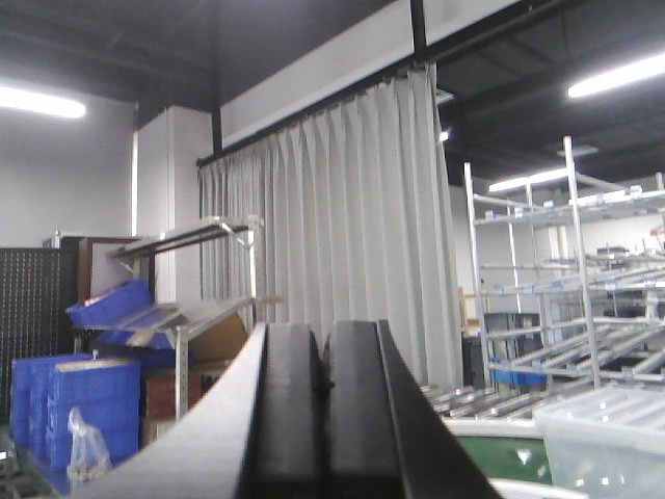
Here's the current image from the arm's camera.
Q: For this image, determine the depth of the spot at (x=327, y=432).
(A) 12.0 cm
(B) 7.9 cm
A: B
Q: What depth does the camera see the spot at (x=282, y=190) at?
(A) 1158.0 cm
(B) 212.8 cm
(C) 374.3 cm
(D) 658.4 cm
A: C
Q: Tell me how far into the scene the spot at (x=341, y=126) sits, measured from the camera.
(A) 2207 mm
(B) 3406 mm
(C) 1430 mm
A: B
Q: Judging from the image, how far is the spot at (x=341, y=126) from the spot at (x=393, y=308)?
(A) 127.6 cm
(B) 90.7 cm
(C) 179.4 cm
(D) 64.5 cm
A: A
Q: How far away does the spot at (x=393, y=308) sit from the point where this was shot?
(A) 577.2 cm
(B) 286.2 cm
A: B
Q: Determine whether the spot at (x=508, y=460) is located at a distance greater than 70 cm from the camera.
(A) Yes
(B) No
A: A
